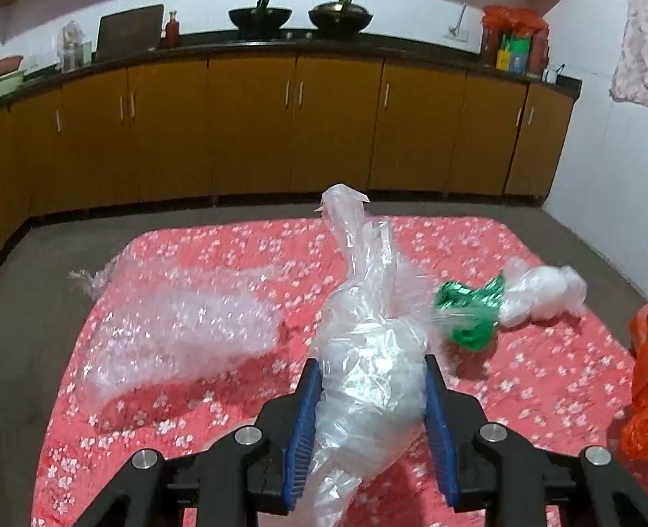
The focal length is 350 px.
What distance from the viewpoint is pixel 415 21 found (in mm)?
1669

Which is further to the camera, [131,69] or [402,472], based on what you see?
[131,69]

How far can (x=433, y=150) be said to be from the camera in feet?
5.237

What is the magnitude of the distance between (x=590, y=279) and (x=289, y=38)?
1.749 m

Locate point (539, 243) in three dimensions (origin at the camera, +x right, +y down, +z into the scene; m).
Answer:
(1.037, -0.110, 1.486)

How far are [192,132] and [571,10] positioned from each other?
2.189 meters

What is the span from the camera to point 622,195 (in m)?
1.239

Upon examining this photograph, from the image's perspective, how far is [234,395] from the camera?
239 mm

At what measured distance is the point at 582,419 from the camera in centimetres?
20.5

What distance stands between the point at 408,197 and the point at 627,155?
1184 mm

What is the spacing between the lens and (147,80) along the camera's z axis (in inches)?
48.53

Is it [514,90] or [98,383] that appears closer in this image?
[98,383]

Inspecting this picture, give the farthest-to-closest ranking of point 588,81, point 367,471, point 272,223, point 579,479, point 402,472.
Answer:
1. point 588,81
2. point 272,223
3. point 402,472
4. point 367,471
5. point 579,479

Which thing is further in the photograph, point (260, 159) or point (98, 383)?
point (260, 159)

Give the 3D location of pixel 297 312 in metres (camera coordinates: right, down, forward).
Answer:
(-0.024, 0.043, 0.317)

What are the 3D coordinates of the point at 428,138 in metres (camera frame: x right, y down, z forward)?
(0.480, -0.601, 1.559)

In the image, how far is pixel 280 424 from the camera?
8.3 cm

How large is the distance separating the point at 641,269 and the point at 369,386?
5.858ft

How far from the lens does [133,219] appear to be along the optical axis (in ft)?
5.037

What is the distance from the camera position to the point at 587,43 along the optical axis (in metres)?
1.253

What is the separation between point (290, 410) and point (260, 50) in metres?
1.509

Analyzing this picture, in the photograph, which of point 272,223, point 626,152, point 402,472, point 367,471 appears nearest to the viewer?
point 367,471

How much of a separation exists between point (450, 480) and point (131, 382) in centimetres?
21.5
